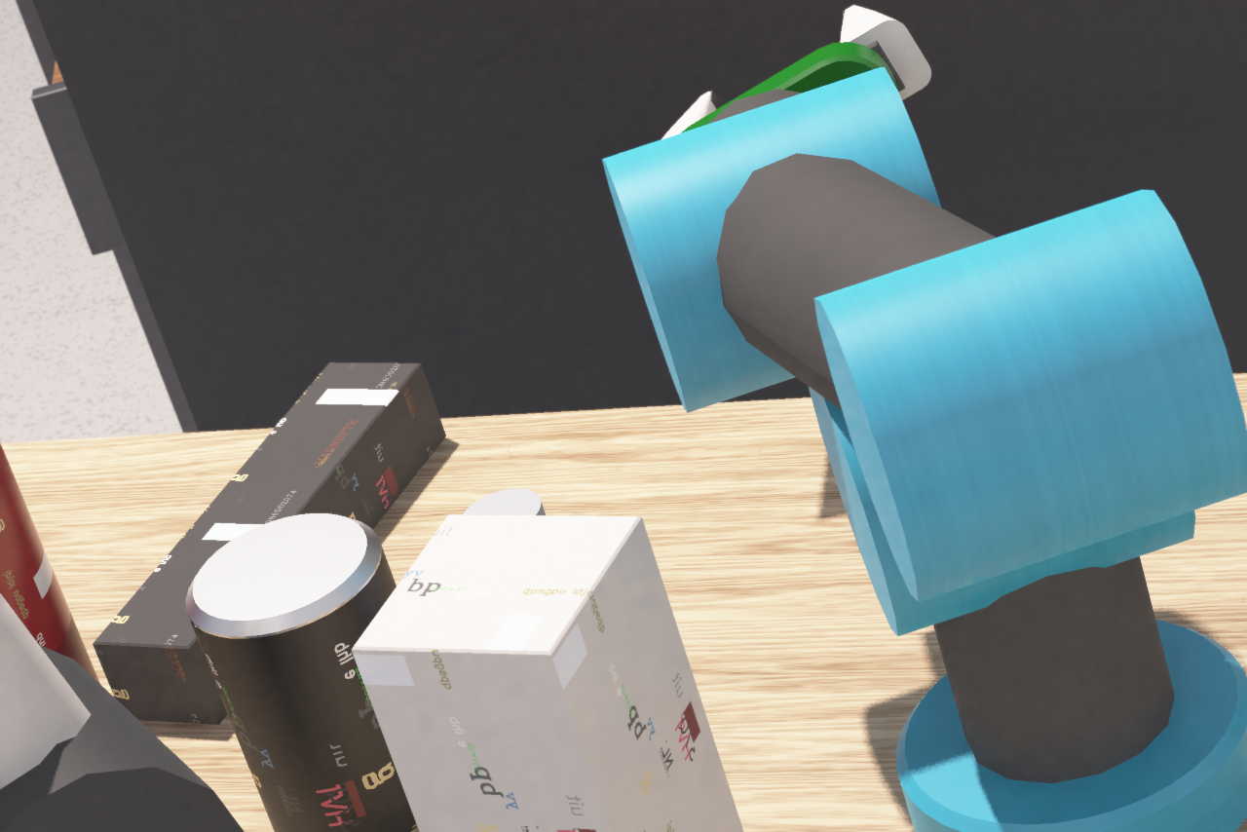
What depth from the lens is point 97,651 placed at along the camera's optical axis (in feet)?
5.233

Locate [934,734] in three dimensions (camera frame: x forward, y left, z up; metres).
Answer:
(1.396, -0.107, -0.110)

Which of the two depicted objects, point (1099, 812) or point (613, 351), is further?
point (613, 351)

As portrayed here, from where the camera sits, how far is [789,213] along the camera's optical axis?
1.322 metres

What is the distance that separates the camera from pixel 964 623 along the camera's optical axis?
1330 mm

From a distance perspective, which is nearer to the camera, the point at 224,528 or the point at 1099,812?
the point at 1099,812

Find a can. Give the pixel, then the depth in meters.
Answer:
(302, 669), 1.440 meters

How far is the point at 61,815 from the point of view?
1.281 metres

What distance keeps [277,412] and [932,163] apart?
1.309 ft

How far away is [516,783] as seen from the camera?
1.197 m

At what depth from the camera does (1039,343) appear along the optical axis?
3.748ft

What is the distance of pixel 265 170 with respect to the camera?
6.494 feet

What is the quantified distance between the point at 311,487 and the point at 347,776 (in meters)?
0.213

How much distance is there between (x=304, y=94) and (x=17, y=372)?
162.8cm

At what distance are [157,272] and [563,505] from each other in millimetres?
446

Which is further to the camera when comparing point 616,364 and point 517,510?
point 616,364

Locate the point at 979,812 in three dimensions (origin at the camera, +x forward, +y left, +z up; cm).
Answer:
(135.2, -11.9, -13.2)

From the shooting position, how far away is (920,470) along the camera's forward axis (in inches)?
44.92
